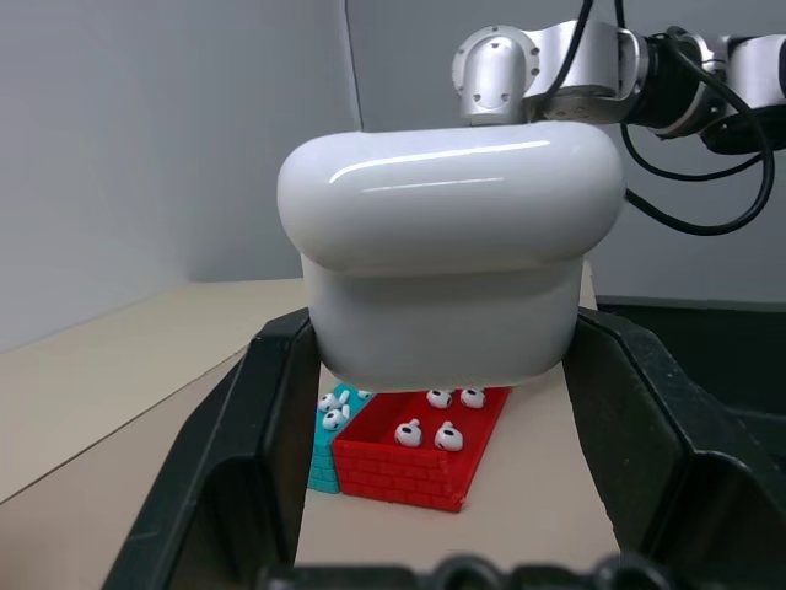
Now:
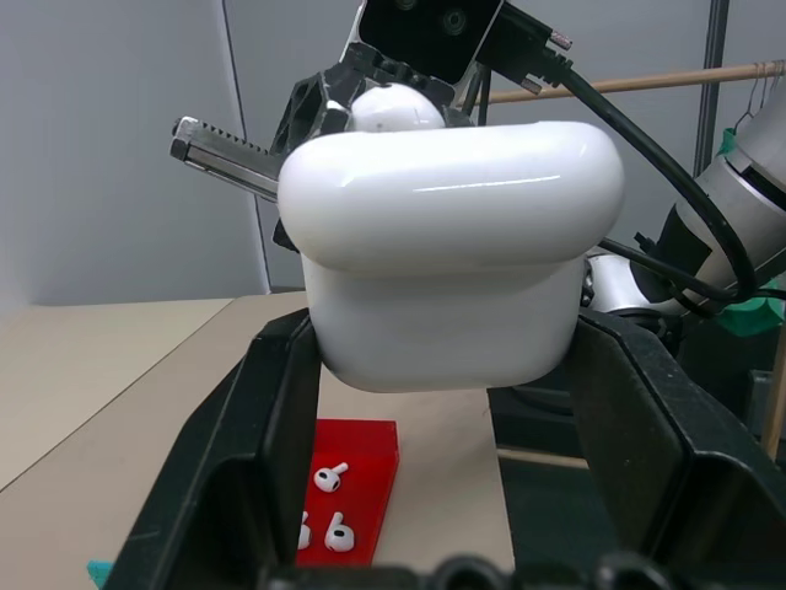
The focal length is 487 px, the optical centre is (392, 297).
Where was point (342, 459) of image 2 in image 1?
hidden
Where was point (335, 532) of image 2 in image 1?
[446, 431]
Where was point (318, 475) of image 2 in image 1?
[431, 390]
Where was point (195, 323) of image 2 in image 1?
hidden
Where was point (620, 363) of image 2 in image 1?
on the gripper
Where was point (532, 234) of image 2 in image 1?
moved
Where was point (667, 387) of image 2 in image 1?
on the gripper
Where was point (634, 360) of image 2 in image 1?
on the gripper
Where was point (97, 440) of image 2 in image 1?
hidden
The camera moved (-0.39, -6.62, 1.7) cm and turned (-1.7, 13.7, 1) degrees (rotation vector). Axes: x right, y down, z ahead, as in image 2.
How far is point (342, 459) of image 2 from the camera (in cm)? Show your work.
Same point in image 1: hidden, so can't triangulate
Depth by eye ≈ 36.6 cm
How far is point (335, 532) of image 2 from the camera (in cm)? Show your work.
Same point in image 1: (446, 431)
Lens distortion: small
Corrected for the turn = (446, 431) rotated by (1.7, -13.7, -1) degrees = (331, 416)
Shift in y = 416 − 532 = -116 px
Pixels from centre = 416 − 297 = 119 px
Depth = (focal length × move down − pixels from centre × move ahead) ÷ shift = (487 × (-6.62) − 119 × 1.7) ÷ (-116) = (-3223.94 − 202.3) ÷ (-116) = -3426.24 ÷ (-116) = 29.5 cm
